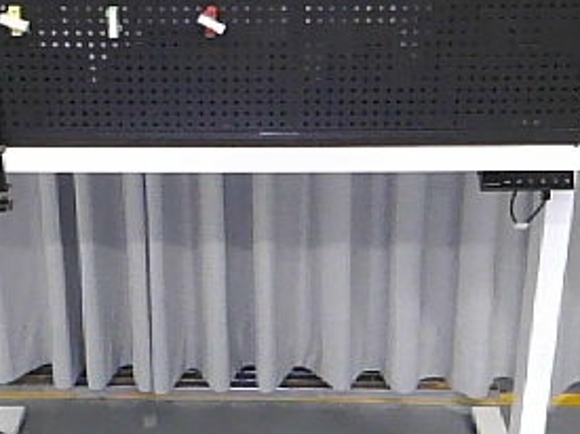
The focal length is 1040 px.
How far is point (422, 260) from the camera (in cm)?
221.5
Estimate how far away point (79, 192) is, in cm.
218.2
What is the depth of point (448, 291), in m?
2.283
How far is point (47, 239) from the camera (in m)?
2.245
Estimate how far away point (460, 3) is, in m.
1.336
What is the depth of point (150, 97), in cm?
139.5
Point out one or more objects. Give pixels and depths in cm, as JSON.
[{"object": "desk height control panel", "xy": [507, 178], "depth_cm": 139.8}]
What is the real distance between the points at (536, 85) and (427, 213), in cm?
79.2
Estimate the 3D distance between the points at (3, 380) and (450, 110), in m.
1.400
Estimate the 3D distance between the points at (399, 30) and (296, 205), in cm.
90.2
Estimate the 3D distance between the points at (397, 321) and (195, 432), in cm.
50.5
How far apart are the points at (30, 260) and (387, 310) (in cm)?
80.6
